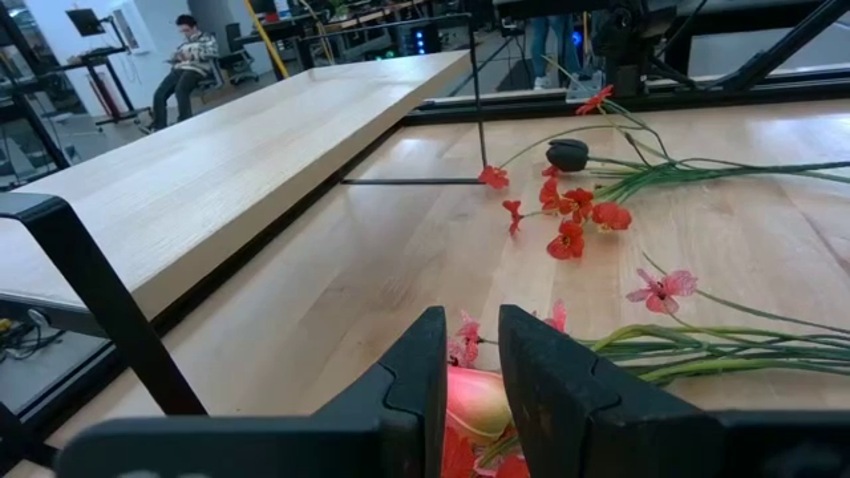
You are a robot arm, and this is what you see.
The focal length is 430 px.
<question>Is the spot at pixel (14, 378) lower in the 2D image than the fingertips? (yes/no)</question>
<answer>yes</answer>
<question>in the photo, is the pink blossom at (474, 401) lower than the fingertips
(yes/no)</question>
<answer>yes</answer>
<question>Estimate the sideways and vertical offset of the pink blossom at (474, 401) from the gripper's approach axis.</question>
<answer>1.0 cm right, 7.6 cm down</answer>
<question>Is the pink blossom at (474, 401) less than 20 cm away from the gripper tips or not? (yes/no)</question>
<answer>yes</answer>
